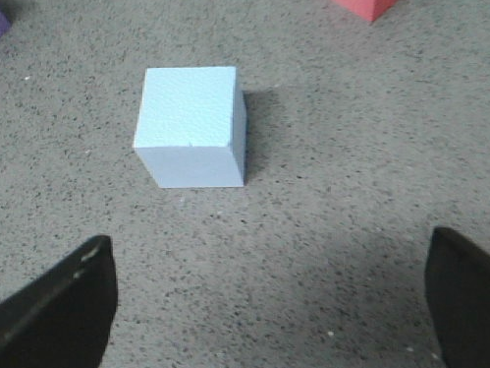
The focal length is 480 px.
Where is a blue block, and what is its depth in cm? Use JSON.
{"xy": [190, 132], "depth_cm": 29.2}
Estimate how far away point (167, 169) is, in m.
0.315
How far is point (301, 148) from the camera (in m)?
0.349
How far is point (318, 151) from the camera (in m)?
0.347
